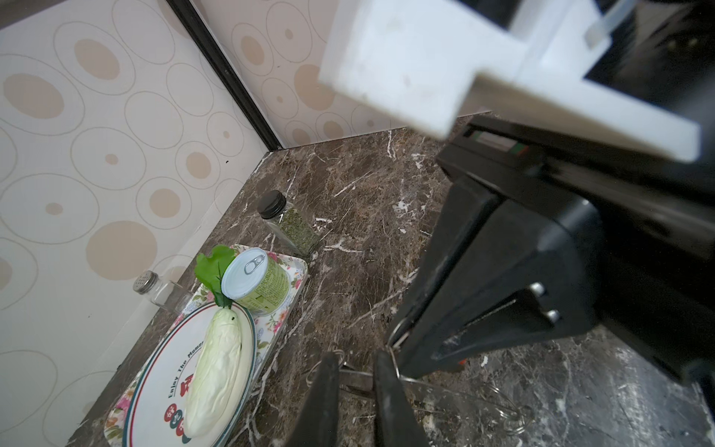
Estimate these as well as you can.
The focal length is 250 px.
1. How far from the tips of my gripper is the spice jar seen at (289,227)?
Options: 29.9 centimetres | 55.1 centimetres
29.9 centimetres
